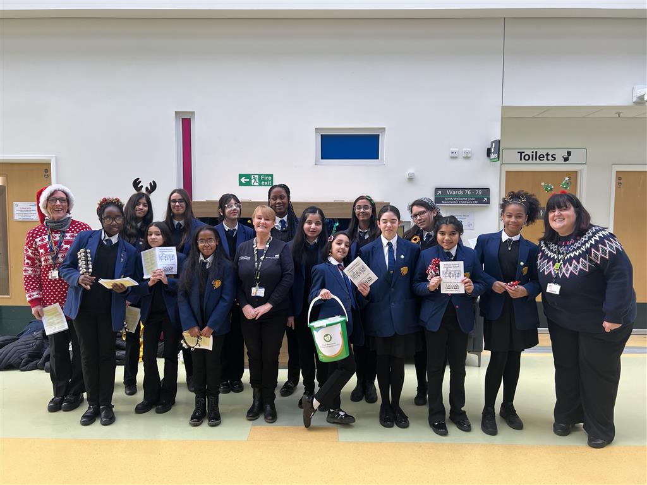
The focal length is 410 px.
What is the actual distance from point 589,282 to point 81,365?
428 centimetres

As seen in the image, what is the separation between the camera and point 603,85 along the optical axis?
5500 millimetres

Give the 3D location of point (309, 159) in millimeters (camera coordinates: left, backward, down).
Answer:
(192, -5555, -1122)

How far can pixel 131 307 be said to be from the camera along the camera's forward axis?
3.60m

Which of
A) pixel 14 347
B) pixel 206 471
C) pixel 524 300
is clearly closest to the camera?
pixel 206 471

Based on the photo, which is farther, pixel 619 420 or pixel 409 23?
pixel 409 23

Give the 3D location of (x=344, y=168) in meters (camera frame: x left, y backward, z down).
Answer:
(-0.29, -5.55, -1.00)

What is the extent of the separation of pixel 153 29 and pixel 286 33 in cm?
175

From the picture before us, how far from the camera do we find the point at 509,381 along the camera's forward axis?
347 cm

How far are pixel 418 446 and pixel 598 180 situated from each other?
216 inches

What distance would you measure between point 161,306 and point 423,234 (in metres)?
2.45

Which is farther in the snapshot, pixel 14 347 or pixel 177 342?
pixel 14 347

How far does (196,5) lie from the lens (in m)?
5.19

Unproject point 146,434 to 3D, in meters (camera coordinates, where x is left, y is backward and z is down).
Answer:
(1.41, -3.28, 1.54)

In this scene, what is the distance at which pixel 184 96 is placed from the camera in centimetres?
551

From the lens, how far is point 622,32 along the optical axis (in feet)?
17.9

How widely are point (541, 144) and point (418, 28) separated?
2.66 meters

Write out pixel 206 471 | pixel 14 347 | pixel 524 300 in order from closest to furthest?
pixel 206 471, pixel 524 300, pixel 14 347

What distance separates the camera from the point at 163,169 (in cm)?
557

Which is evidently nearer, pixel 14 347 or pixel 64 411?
pixel 64 411

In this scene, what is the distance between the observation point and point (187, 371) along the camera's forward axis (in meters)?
4.15

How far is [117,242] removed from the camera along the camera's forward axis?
3432mm

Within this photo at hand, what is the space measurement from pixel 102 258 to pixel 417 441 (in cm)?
291
